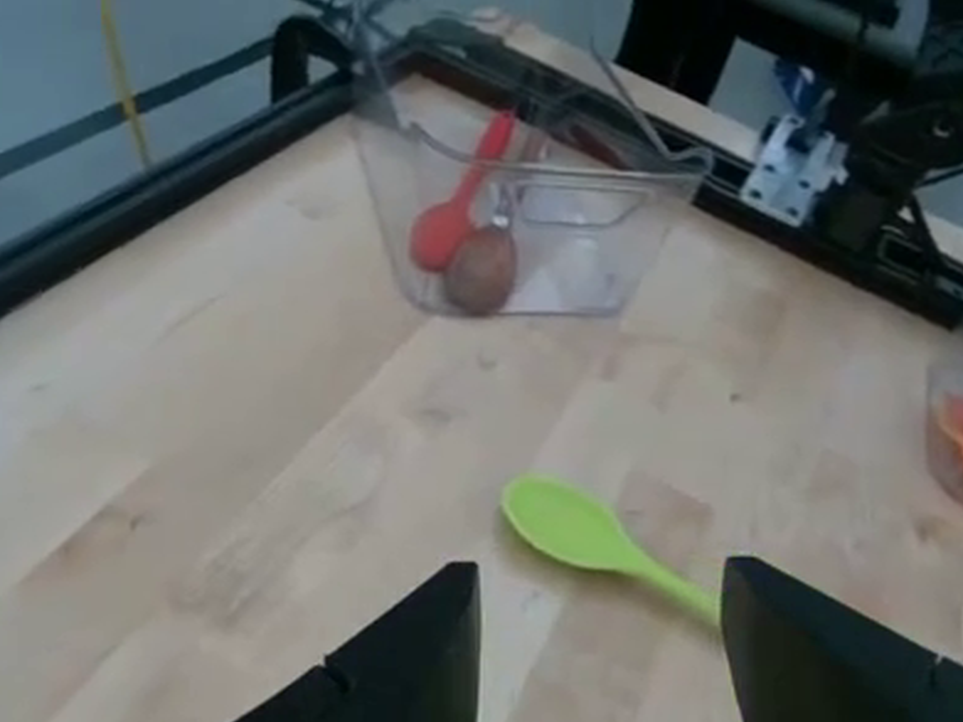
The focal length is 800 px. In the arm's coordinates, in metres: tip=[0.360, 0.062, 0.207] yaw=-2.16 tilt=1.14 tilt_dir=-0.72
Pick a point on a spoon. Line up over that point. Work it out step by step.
Spoon: at (587, 540)
Spot straight below the gripper: below the image
Offset right in the image ≈ 0.073 m
Offset up in the image ≈ 0.163 m
Image right, in the arm's axes = (cos(yaw), sin(yaw)) = (cos(-2.16), sin(-2.16)) = (-0.556, -0.831)
Image up, in the arm's axes = (-sin(yaw), cos(yaw)) = (0.831, -0.556)
Move = offset right * image right + offset up * image up = 0.073 * (-0.556, -0.831) + 0.163 * (0.831, -0.556) = (0.095, -0.151) m
Goal = tip + move = (0.360, 0.062) + (0.095, -0.151) = (0.455, -0.089) m
Length of the move = sqrt(0.095^2 + (-0.151)^2) = 0.178 m
Lined up already (within 0.02 m)? 0.178 >= 0.02, so no
